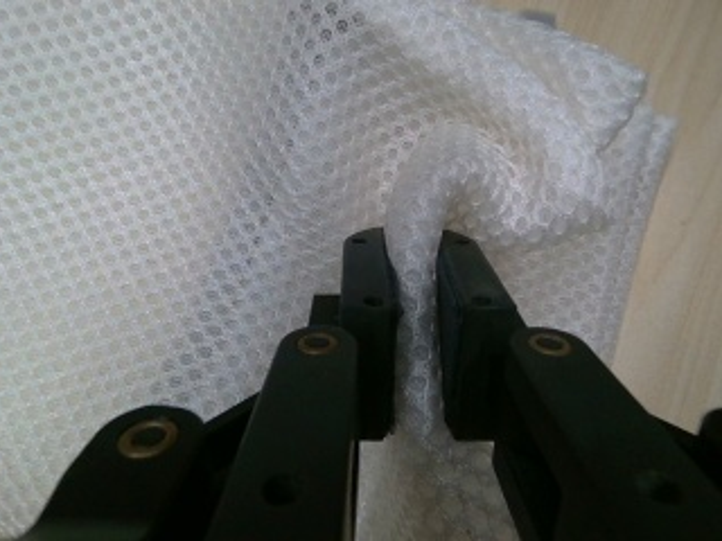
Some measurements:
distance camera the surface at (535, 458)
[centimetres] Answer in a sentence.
The surface at (535, 458) sits 6.8 cm from the camera.
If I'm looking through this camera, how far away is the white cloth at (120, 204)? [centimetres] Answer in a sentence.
From the lens, the white cloth at (120, 204) is about 12.4 cm away.
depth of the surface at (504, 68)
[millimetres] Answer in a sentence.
The surface at (504, 68) sits 100 mm from the camera.
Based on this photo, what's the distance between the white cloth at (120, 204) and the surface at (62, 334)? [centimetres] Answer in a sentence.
The distance from the white cloth at (120, 204) to the surface at (62, 334) is 3.5 cm.
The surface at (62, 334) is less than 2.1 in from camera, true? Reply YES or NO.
NO
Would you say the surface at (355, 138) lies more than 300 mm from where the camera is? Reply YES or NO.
NO
